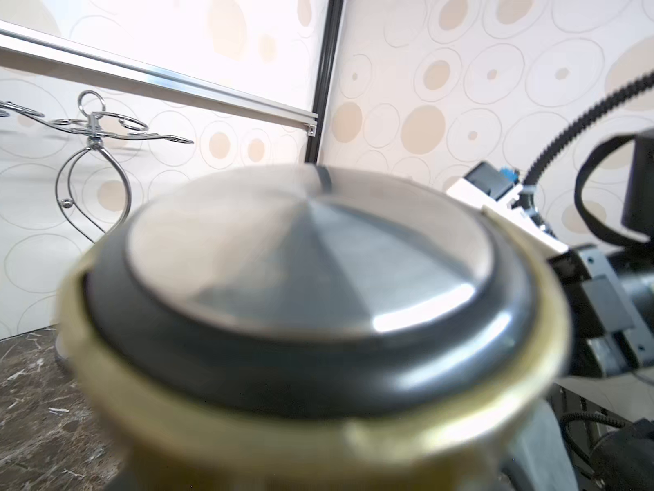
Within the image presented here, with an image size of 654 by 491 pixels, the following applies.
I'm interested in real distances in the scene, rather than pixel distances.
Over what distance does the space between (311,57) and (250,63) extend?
21.6 centimetres

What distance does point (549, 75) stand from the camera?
0.547 metres

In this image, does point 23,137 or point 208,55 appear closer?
point 23,137

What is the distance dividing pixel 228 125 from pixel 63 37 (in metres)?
0.307

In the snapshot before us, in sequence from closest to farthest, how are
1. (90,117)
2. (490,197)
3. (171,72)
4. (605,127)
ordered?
(490,197) → (90,117) → (171,72) → (605,127)

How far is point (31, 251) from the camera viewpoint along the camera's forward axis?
16.45 inches

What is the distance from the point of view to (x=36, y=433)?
0.961ft

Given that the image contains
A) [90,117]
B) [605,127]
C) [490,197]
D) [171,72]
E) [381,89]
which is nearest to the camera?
[490,197]

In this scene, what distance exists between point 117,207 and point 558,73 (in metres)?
0.862

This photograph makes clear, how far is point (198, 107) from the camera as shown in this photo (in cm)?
56.6

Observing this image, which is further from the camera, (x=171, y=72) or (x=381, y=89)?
(x=381, y=89)

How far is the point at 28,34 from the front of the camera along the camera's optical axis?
328 millimetres

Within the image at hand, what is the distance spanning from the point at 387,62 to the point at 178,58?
49.5 cm

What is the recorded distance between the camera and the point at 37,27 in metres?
0.350

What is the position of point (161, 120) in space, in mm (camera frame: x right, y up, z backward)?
(-335, 234, -519)

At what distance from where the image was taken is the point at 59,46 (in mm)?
355

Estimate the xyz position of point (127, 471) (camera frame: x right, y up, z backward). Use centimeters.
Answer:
(-5.1, -5.4, -6.5)

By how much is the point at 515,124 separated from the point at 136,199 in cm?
78.0

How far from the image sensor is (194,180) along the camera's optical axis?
61.2 cm

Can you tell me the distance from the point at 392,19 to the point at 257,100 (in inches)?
15.06

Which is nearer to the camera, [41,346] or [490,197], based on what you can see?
[490,197]

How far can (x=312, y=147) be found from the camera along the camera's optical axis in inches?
33.85

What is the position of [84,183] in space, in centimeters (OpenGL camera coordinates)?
(-43.8, 10.5, -45.2)
